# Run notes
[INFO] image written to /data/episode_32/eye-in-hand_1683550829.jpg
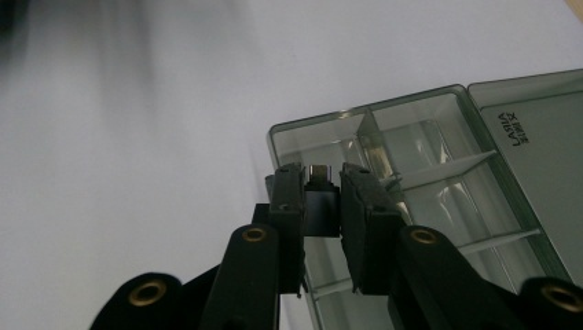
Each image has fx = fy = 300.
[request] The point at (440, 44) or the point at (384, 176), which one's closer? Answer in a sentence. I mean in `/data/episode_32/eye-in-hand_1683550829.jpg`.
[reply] Of the two, the point at (384, 176) and the point at (440, 44), the one nearest the camera is the point at (384, 176).
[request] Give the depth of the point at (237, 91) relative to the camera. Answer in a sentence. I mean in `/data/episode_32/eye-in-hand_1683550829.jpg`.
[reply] The point at (237, 91) appears at a camera distance of 24.2 cm.
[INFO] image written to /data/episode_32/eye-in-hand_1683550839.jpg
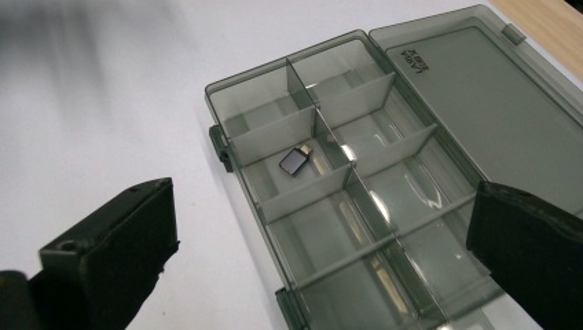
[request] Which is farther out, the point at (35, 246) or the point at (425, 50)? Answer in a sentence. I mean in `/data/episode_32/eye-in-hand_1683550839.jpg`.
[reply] Looking at the point at (35, 246) and the point at (425, 50), the one further back is the point at (425, 50).
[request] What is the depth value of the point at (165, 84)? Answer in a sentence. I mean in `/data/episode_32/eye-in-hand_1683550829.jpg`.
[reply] The range from the camera to the point at (165, 84) is 24.5 cm.
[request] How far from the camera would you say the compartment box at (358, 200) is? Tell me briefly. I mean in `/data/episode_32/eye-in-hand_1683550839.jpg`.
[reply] The compartment box at (358, 200) sits 20.0 cm from the camera.
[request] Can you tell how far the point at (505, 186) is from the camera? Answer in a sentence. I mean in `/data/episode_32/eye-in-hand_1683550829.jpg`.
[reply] Seen from the camera, the point at (505, 186) lies at a depth of 17.8 cm.
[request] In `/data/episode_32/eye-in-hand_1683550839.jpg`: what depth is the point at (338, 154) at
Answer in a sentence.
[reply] Seen from the camera, the point at (338, 154) lies at a depth of 19.9 cm.
